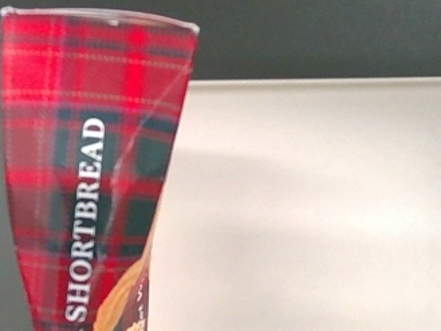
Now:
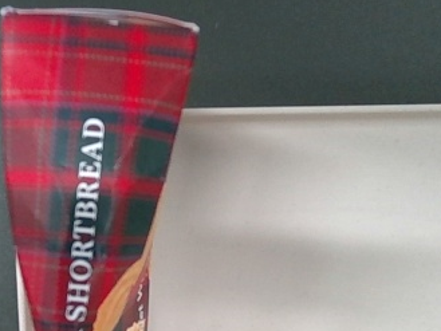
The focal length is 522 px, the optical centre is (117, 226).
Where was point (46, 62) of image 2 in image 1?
moved
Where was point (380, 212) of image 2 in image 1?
[288, 148]
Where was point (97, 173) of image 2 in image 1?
moved
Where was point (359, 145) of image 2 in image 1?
[275, 105]
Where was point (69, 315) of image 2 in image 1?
moved
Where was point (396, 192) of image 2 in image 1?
[298, 135]
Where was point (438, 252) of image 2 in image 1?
[325, 175]
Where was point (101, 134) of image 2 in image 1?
moved
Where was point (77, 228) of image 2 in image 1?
moved
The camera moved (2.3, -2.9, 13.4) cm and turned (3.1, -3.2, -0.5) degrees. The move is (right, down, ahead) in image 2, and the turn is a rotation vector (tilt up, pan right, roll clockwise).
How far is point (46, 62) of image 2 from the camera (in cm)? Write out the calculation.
In image 1: it moved, so can't triangulate
Estimated depth ≈ 10.6 cm
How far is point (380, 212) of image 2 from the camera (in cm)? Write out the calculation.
In image 1: (288, 148)
Lens distortion: small
With the camera's turn undone = (288, 148) rotated by (-3.1, 3.2, 0.5) degrees = (320, 177)
Shift in x = 320 - 380 = -60 px
Pixels from centre = 320 - 117 = 203 px
Depth = (focal length · move right - pixels from centre · move ahead) / shift = (522 · 2.3 - 203 · 13.4) / (-60) = (1200.6 - 2720.2) / (-60) = -1519.6 / (-60) = 25.3 cm
